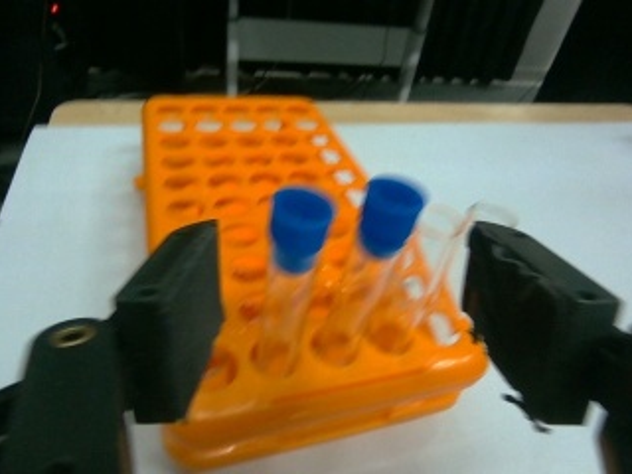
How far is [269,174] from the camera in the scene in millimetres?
244

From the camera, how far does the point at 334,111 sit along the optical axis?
49.1cm

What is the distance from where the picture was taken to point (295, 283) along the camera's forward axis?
0.118 metres

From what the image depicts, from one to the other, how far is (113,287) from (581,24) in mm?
1601

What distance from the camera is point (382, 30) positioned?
1728mm

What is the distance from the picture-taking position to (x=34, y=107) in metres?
1.219

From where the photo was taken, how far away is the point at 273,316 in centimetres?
13.0

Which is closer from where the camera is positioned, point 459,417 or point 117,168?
point 459,417

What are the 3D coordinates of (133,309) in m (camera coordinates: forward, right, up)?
(0.065, -0.028, -0.011)

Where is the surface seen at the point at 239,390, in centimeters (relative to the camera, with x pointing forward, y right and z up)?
(13.9, -2.5, -5.0)

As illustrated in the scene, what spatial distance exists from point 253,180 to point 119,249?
8.9 cm

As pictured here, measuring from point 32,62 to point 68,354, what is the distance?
4.652ft

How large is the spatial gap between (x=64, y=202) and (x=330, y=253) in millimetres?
186

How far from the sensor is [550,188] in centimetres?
38.3

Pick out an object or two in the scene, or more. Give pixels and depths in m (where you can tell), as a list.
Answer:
- uncapped clear tube [437,267]
- capped tubes [301,271]: 0.114 m

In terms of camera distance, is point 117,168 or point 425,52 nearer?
point 117,168

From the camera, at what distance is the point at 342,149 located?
0.281 metres

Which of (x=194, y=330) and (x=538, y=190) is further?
(x=538, y=190)
